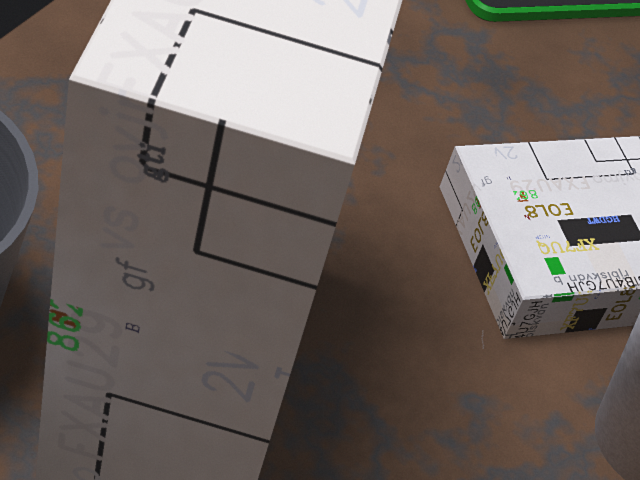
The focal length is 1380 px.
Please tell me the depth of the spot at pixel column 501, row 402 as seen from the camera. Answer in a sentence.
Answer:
From the viewpoint of this photo, the spot at pixel column 501, row 402 is 50.6 cm away.
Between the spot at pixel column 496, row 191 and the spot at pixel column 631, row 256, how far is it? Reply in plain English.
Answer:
Straight-line distance, the spot at pixel column 631, row 256 to the spot at pixel column 496, row 191: 5.8 cm.
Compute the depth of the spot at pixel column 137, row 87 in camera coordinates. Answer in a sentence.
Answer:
The estimated depth of the spot at pixel column 137, row 87 from the camera is 27.4 cm.
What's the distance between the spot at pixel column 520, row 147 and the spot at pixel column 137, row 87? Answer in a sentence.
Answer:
The spot at pixel column 520, row 147 and the spot at pixel column 137, row 87 sit about 31.0 cm from each other.
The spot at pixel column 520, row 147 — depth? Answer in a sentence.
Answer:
The image puts the spot at pixel column 520, row 147 at a depth of 56.1 cm.
